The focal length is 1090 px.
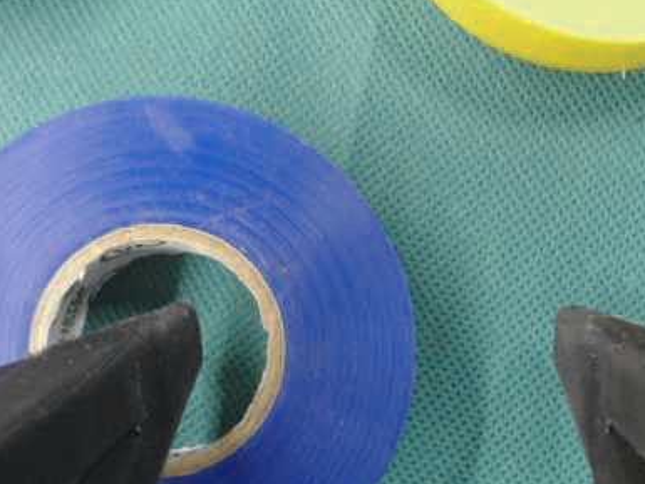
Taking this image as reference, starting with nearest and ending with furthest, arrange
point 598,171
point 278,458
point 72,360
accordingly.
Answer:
1. point 72,360
2. point 278,458
3. point 598,171

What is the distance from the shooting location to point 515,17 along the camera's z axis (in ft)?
0.540

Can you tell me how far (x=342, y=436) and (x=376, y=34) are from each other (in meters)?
0.067

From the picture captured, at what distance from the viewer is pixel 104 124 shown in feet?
0.531

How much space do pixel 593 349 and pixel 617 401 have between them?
11 millimetres

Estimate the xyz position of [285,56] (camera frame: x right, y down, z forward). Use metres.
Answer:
(-0.006, -0.030, 0.180)

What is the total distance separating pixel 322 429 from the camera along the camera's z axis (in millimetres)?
159

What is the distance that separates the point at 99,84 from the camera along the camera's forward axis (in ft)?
0.591

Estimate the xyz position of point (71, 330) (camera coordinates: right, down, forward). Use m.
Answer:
(-0.038, 0.014, 0.168)

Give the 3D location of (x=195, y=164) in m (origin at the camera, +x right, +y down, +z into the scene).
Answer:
(-0.019, -0.011, 0.161)

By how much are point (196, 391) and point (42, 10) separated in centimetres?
6.7

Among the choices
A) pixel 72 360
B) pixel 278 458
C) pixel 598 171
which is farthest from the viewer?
pixel 598 171

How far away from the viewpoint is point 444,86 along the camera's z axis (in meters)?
0.180

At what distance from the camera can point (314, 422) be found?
159 mm

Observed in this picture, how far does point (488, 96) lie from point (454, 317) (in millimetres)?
37

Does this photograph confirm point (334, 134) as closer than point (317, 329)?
No

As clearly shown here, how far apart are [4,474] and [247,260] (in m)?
0.063

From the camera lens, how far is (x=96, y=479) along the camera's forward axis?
132mm

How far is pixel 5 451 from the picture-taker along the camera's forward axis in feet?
0.340

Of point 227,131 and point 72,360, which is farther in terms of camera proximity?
point 227,131

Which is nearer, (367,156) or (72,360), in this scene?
(72,360)

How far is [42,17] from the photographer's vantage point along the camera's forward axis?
181 mm

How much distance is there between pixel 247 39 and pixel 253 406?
0.200 ft
